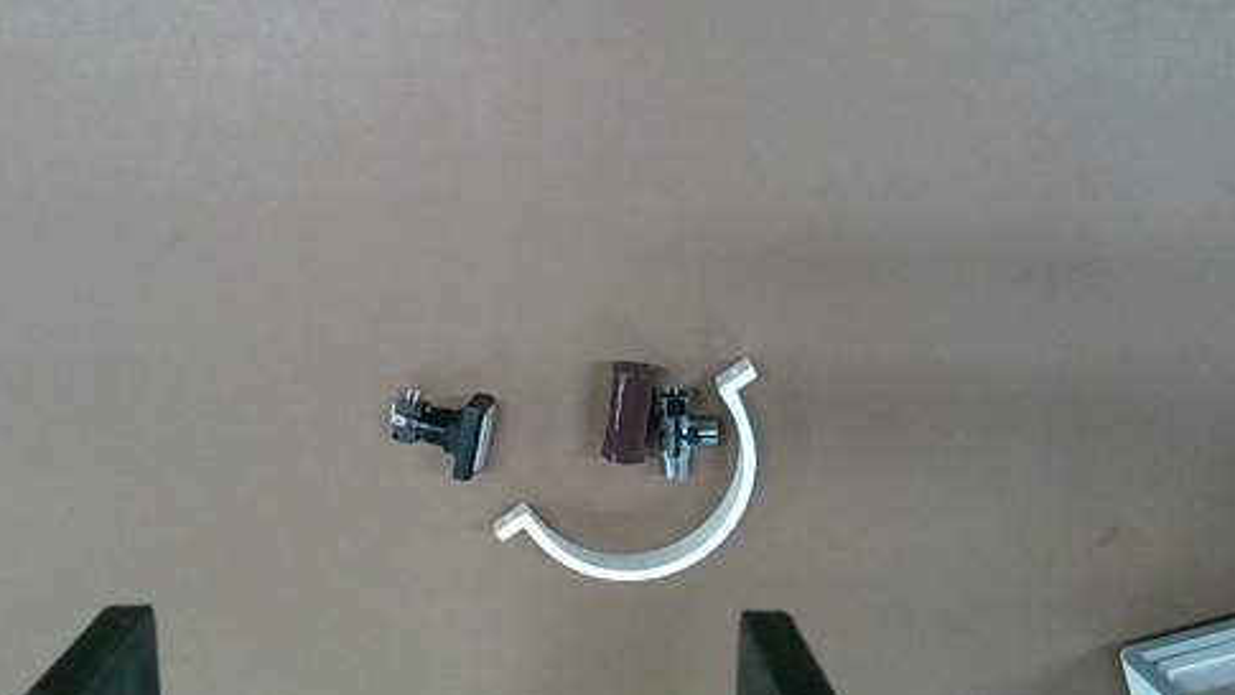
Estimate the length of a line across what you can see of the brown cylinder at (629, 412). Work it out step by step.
Real size ≈ 6.5 cm
Edge pixels: (623, 463), (636, 362)
Size in pixels = √((636 - 623)² + (463 - 362)²) = 102 px
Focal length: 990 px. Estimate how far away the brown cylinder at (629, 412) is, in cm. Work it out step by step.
Depth = focal length · real size / size in pixels = 990 · 6.5 / 102 = 63.1 cm
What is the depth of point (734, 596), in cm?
66.9
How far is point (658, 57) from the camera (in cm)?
60.5
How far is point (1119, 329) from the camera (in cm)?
62.2
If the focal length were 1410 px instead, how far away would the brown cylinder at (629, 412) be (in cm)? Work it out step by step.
Depth = focal length · real size / size in pixels = 1410 · 6.5 / 102 = 89.9 cm
